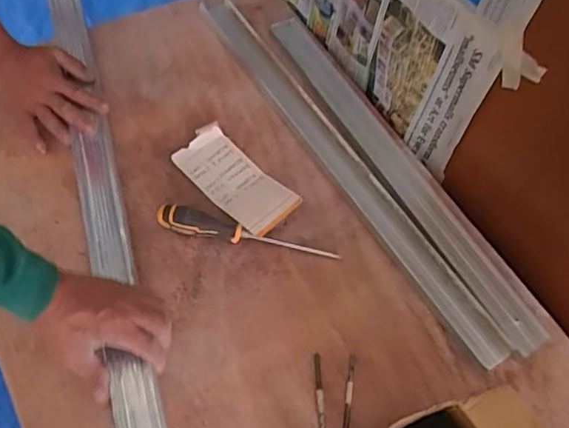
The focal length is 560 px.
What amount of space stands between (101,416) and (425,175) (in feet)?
1.692

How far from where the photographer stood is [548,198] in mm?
679

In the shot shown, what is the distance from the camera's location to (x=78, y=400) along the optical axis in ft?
1.959

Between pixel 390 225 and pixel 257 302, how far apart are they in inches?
7.98

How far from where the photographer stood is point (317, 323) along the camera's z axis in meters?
0.671

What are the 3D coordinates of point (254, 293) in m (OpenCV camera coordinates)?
(-0.037, 0.097, 0.681)

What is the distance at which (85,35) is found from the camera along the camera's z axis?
2.784ft

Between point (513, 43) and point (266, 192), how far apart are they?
0.344 m

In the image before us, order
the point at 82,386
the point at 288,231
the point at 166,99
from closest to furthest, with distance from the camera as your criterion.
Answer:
the point at 82,386
the point at 288,231
the point at 166,99

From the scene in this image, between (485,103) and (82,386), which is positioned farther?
(485,103)

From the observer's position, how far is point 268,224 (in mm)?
708

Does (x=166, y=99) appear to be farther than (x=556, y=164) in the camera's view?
Yes

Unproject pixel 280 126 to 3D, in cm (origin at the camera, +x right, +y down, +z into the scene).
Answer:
(-0.6, -12.8, 82.0)

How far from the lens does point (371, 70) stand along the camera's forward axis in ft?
2.645

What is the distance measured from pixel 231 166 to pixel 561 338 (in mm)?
473

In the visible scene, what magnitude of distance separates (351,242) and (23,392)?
416 mm

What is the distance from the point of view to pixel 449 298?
2.267 ft

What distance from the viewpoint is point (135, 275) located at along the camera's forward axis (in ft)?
2.167

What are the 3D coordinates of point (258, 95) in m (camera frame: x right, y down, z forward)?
(-0.039, -0.181, 0.855)

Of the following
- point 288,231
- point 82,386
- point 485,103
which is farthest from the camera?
point 288,231

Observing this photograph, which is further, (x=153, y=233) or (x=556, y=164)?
(x=153, y=233)

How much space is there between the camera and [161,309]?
61.4cm

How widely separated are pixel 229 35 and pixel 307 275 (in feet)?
1.407
